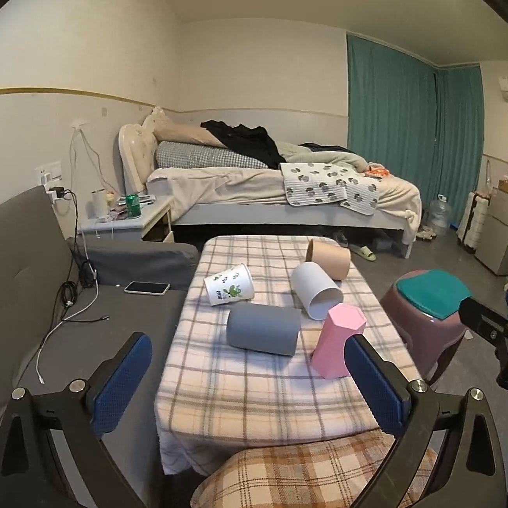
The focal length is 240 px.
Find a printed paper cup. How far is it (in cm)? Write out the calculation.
Location: (229, 284)
Endpoints: (206, 292), (252, 280)
Span in the image = √((252 - 206)² + (292 - 280)²) = 48 px
True span ≈ 8.4 cm
Depth = focal length × true span / span in the image = 240 × 8.4 / 48 = 42.0 cm
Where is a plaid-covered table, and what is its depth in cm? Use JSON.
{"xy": [248, 386], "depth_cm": 29.8}
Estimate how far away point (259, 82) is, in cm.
221.5
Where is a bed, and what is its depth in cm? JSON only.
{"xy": [276, 187], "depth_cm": 144.2}
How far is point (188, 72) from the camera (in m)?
2.116
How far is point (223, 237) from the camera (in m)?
0.726
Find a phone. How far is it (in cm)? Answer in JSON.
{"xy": [147, 288], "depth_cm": 81.3}
